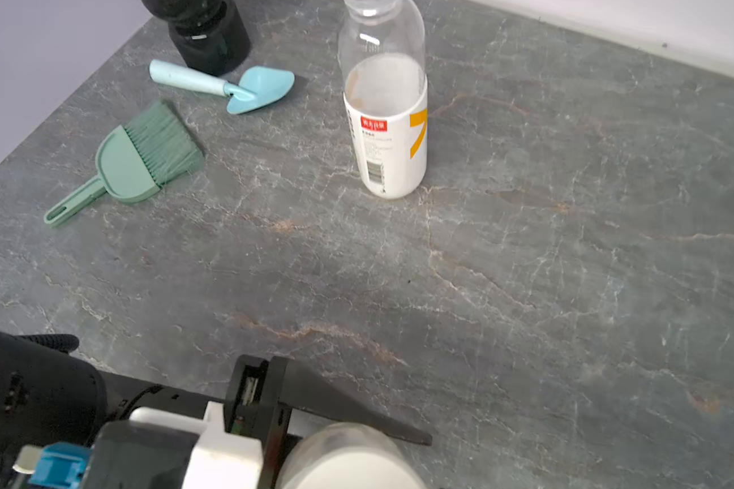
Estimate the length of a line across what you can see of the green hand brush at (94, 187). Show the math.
Real size ≈ 19.5 cm
Opposite edges: (44, 221), (185, 128)
Size in pixels = √((185 - 44)² + (221 - 128)²) = 169 px
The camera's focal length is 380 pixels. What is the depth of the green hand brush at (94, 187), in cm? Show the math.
Distance = focal length · real size / size in pixels = 380 · 19.5 / 169 = 43.8 cm
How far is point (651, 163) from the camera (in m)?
0.355
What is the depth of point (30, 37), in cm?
49.8
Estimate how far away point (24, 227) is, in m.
0.457
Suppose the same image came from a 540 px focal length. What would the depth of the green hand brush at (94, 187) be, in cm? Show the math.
Distance = focal length · real size / size in pixels = 540 · 19.5 / 169 = 62.3 cm
